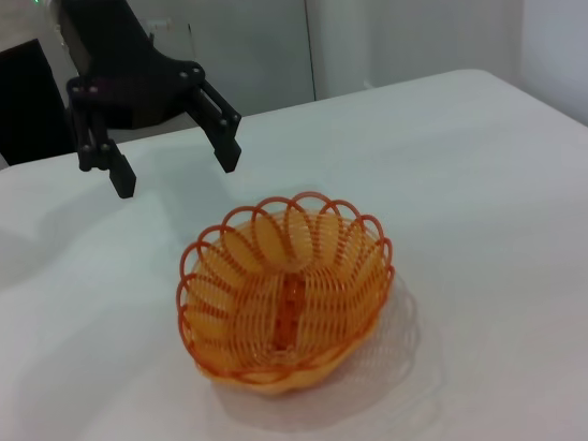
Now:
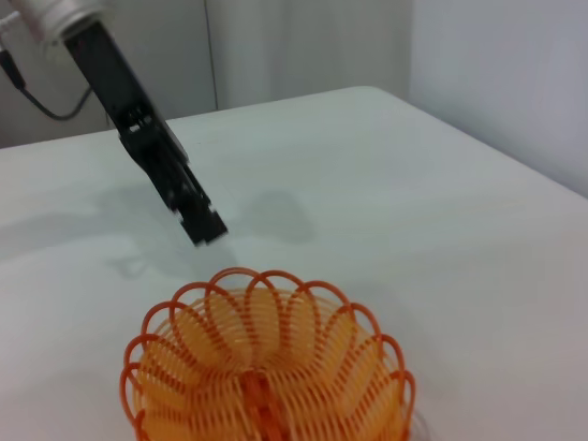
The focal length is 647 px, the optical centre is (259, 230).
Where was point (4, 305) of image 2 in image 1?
[95, 311]
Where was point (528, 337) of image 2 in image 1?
out of view
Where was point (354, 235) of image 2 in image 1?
[454, 247]
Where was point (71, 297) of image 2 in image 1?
[158, 306]
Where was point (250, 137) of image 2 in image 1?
[345, 132]
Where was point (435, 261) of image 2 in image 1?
[545, 282]
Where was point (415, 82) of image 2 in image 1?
[531, 67]
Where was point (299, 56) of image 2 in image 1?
[403, 34]
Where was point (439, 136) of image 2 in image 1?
[556, 131]
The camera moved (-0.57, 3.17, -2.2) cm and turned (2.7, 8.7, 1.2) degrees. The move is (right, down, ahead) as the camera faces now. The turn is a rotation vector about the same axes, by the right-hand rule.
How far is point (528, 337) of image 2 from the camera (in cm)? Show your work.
Same point in image 1: out of view, so can't triangulate
Depth ~ 42.6 cm
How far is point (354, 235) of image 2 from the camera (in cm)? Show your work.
Same point in image 1: (454, 247)
Lens distortion: small
With the camera's turn undone = (454, 247) rotated by (-2.7, -8.7, -1.2) degrees = (352, 274)
Parallax in y = 274 - 235 = 39 px
Pixels from centre = 274 - 230 = 44 px
Depth = (focal length * move down - pixels from centre * move ahead) / parallax = (647 * 3.17 - 44 * (-2.2)) / 39 = (2050.99 - (-96.8)) / 39 = 2147.79 / 39 = 55.1 cm
